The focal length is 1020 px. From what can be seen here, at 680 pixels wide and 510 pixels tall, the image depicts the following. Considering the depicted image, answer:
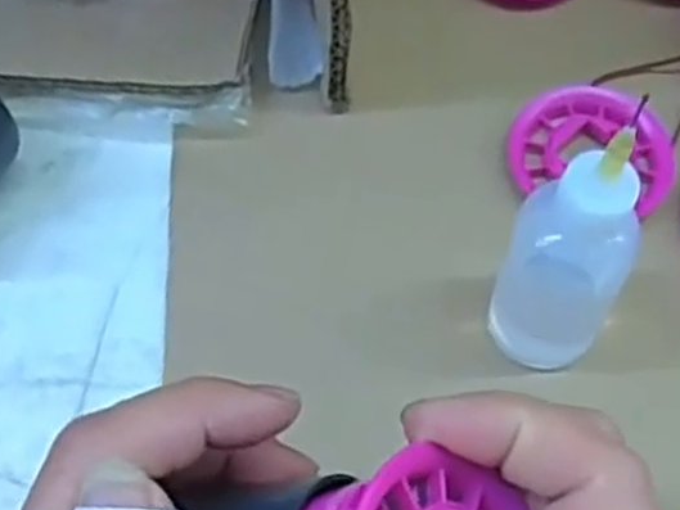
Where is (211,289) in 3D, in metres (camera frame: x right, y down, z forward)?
(-0.042, 0.012, 0.343)

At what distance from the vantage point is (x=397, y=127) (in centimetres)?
37.4

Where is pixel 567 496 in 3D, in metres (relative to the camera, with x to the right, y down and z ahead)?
(0.045, 0.048, 0.197)

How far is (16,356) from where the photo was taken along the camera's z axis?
1.080ft

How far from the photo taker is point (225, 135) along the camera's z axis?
358 mm

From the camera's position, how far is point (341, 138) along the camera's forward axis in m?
0.370

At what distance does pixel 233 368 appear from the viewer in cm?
33.1

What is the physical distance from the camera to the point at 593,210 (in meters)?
0.254

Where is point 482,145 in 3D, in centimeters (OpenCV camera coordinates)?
(5.3, -3.9, 37.2)

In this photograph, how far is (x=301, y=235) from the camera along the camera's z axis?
0.359m

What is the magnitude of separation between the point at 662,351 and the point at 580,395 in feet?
0.104

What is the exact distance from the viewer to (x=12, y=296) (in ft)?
1.115

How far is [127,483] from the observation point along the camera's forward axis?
197 millimetres

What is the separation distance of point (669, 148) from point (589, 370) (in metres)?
0.090
